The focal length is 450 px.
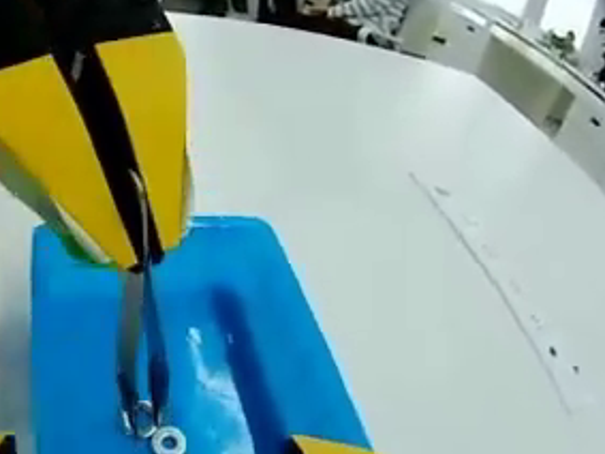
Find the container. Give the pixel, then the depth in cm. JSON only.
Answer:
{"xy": [240, 356], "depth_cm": 23.1}

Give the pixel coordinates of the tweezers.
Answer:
(137, 339)

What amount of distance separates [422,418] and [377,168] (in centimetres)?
27.1

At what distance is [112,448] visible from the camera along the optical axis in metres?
0.168

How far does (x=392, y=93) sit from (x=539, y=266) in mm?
358

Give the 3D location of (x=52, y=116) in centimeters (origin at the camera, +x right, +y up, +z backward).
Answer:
(-4.6, 2.2, -7.4)

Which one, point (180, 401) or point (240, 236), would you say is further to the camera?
point (240, 236)

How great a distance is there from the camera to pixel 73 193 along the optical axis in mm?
76

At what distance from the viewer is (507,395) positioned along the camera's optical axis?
11.26 inches

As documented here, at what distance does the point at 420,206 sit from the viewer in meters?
0.430

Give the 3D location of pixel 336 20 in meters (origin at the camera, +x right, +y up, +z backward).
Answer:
(0.220, 0.974, -2.025)

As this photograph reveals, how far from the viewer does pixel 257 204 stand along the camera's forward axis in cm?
34.2

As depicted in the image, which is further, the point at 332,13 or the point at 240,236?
the point at 332,13

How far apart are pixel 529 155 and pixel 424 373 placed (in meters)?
0.599

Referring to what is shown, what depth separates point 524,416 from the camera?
10.92 inches

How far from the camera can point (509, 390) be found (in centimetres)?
29.0

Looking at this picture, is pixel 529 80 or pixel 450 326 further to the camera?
pixel 529 80

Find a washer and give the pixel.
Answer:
[137,418]

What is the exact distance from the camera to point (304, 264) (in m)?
0.310

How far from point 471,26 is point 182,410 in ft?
10.889
